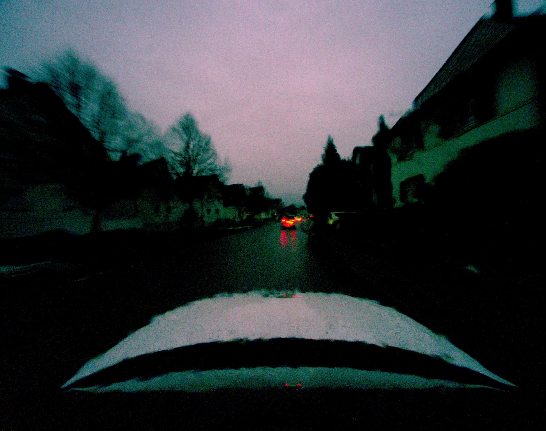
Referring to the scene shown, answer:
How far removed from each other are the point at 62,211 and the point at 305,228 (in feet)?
66.1

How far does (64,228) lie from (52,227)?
0.72 metres

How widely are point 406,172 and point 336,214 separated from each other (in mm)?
6582

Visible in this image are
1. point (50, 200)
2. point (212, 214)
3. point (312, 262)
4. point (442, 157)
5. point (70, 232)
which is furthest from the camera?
point (212, 214)

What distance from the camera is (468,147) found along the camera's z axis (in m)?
7.97

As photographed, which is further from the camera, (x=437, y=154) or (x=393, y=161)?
(x=393, y=161)

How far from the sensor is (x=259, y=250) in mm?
8937

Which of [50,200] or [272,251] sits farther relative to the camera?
[50,200]

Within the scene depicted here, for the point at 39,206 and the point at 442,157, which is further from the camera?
the point at 39,206

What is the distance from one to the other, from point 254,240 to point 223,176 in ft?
29.4

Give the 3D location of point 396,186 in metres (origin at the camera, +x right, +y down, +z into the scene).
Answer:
(8.82, -2.05, 15.08)

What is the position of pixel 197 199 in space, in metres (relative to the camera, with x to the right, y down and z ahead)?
(-14.14, -2.56, 36.32)

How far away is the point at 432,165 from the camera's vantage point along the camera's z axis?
37.2 feet

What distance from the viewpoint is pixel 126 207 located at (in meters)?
22.5

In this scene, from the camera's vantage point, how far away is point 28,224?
1101 centimetres

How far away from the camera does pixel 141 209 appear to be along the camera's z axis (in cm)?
2229

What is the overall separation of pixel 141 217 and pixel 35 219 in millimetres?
11004

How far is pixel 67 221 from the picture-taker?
13.0 metres

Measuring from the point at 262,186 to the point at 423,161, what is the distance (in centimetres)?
4291

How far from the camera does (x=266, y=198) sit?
5291 centimetres

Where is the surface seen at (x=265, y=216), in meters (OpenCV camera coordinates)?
(-4.23, 0.80, 78.11)

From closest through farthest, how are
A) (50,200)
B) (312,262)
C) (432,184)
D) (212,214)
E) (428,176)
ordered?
(312,262)
(432,184)
(428,176)
(50,200)
(212,214)

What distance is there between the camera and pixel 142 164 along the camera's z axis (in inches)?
378
